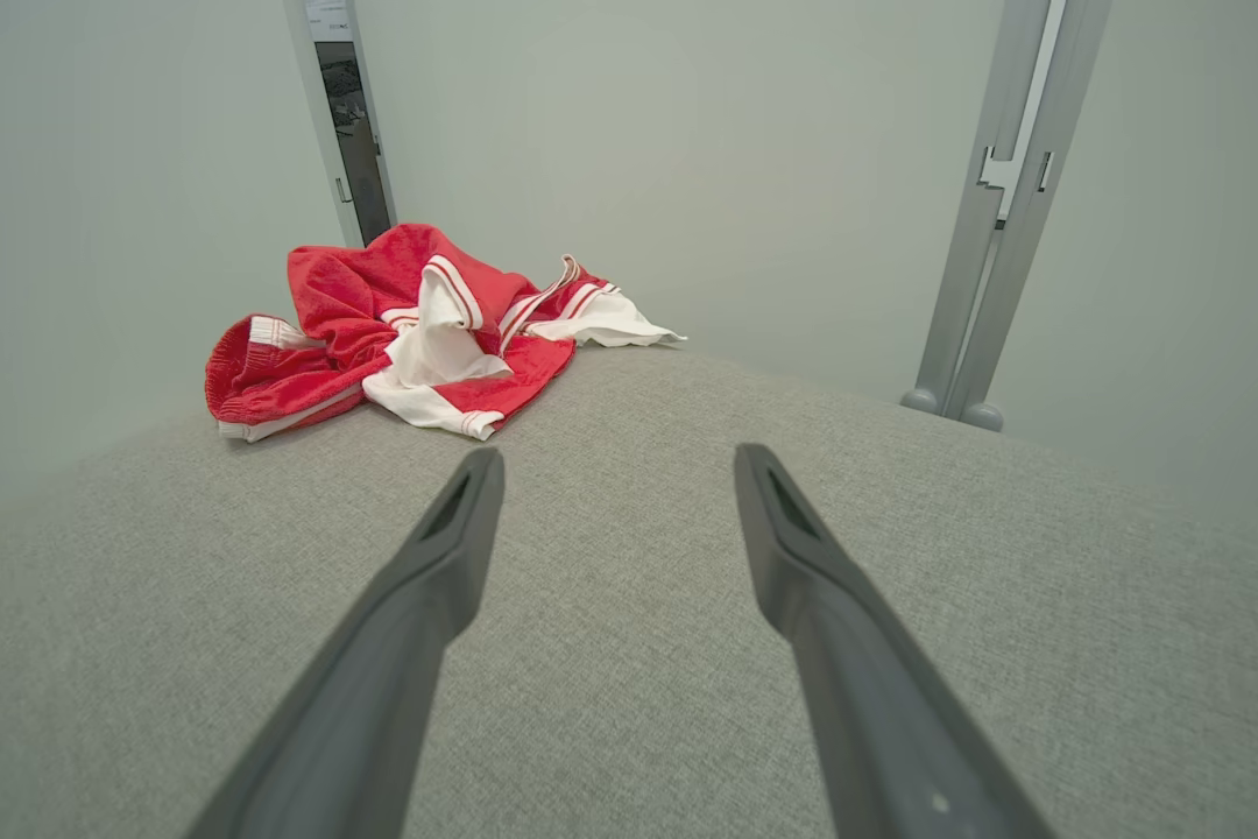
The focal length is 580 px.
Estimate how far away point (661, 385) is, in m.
0.426
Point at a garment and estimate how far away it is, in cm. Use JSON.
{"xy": [433, 336], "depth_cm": 38.4}
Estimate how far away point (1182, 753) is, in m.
0.175
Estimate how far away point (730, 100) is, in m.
0.675
